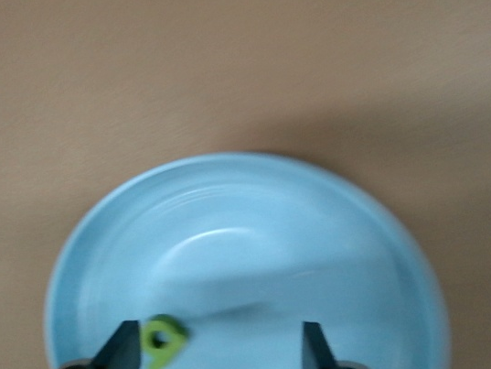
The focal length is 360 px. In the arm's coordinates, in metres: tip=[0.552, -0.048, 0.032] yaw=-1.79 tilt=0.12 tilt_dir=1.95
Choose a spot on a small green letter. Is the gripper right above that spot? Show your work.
Small green letter: at (164, 342)
Where the gripper would land: (229, 317)
Offset right in the image ≈ -0.037 m
Offset up in the image ≈ -0.013 m
Image right, in the arm's axes = (cos(yaw), sin(yaw)) = (cos(-1.79), sin(-1.79)) = (-0.217, -0.976)
Image up, in the arm's axes = (-sin(yaw), cos(yaw)) = (0.976, -0.217)
Move = offset right · image right + offset up · image up = -0.037 · (-0.217, -0.976) + (-0.013) · (0.976, -0.217) = (-0.005, 0.039) m
Target = tip + move = (0.552, -0.048) + (-0.005, 0.039) = (0.547, -0.009) m
Distance to move = √((-0.005)² + 0.039²) = 0.039 m
Lined up (within 0.02 m)? 0.039 ≥ 0.02, so no
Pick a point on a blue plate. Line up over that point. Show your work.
Blue plate: at (267, 256)
Where the gripper would land: (229, 317)
Offset right in the image ≈ 0.021 m
Offset up in the image ≈ 0.035 m
Image right, in the arm's axes = (cos(yaw), sin(yaw)) = (cos(-1.79), sin(-1.79)) = (-0.217, -0.976)
Image up, in the arm's axes = (-sin(yaw), cos(yaw)) = (0.976, -0.217)
Move = offset right · image right + offset up · image up = 0.021 · (-0.217, -0.976) + 0.035 · (0.976, -0.217) = (0.030, -0.028) m
Target = tip + move = (0.552, -0.048) + (0.030, -0.028) = (0.582, -0.076) m
Distance to move = √(0.030² + (-0.028)²) = 0.041 m
Already lined up (within 0.02 m)? 0.041 ≥ 0.02, so no
